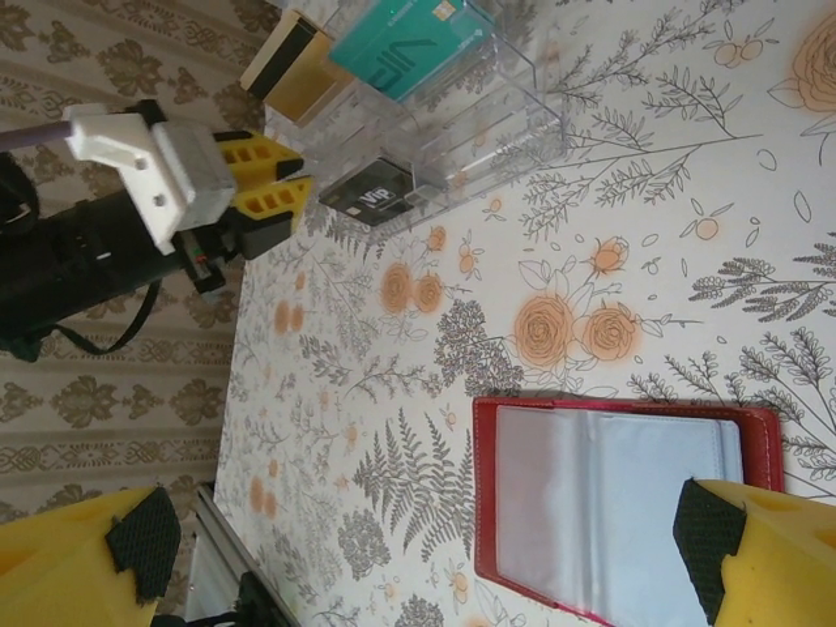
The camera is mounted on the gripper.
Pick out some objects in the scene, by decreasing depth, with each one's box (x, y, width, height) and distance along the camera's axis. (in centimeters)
- black card: [320, 157, 94, 69]; 38.1 cm
- clear plastic organizer: [268, 0, 298, 240]; 33.5 cm
- teal card: [329, 0, 163, 101]; 29.0 cm
- red card holder wallet: [473, 397, 311, 229]; 19.4 cm

